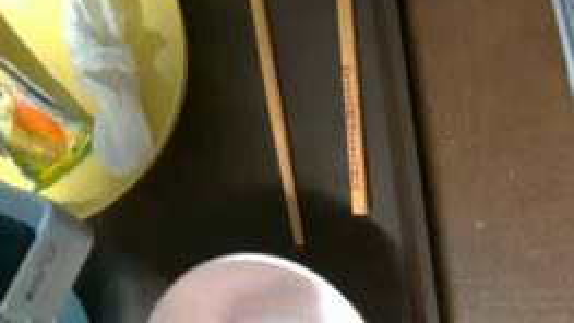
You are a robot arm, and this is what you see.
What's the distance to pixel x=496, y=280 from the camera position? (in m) Around 0.331 meters.
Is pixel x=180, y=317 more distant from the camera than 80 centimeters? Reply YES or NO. NO
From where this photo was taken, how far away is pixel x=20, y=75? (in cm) Pixel x=20, y=75 sits about 41.8 centimeters away.
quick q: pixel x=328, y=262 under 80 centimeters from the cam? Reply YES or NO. YES
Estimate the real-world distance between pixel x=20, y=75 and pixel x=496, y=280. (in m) Roughly 0.290 meters.
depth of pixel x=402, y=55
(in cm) Looks like 34.9 centimeters.
